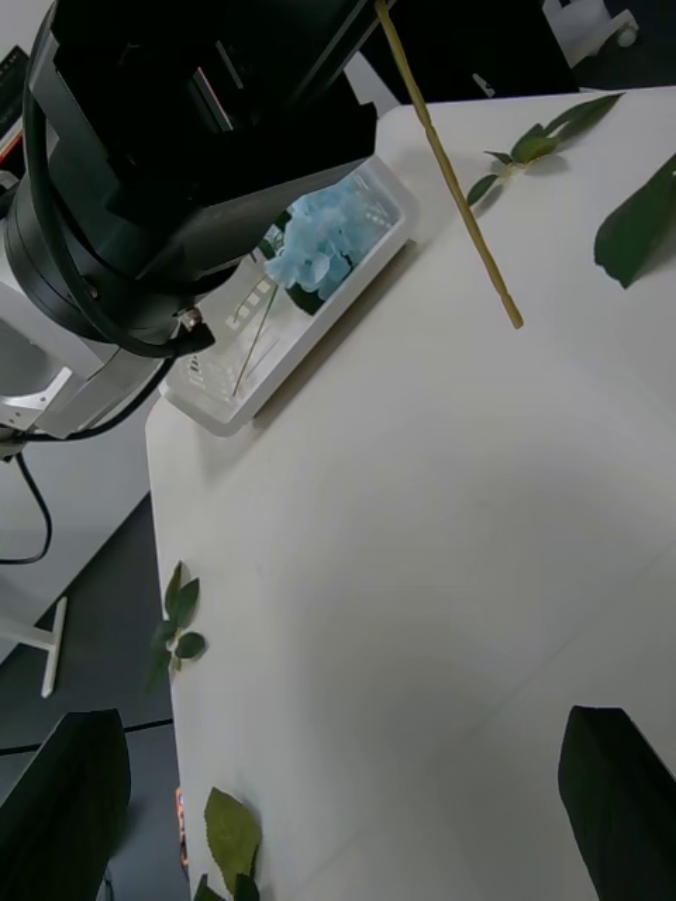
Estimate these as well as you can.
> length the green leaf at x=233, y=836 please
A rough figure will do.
6 cm
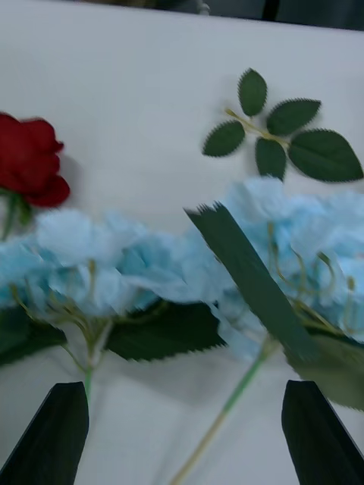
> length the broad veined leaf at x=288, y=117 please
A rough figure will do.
6 cm
